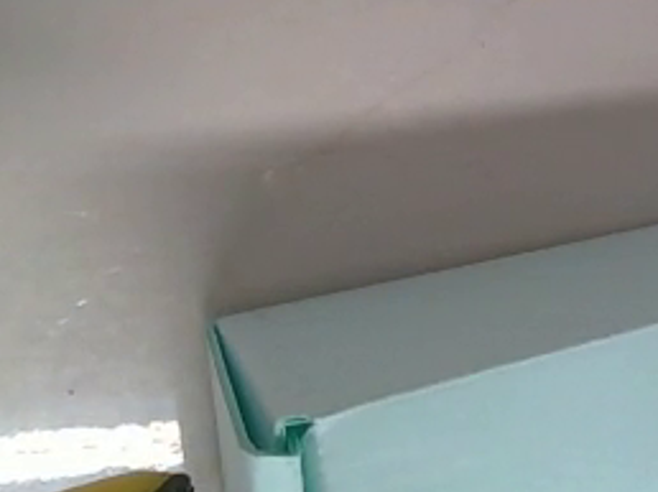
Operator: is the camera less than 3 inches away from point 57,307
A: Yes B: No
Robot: B
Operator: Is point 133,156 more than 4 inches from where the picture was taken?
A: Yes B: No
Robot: A
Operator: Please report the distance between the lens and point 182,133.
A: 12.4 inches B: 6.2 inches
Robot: B
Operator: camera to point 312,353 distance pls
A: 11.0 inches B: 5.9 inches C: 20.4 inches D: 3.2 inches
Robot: B
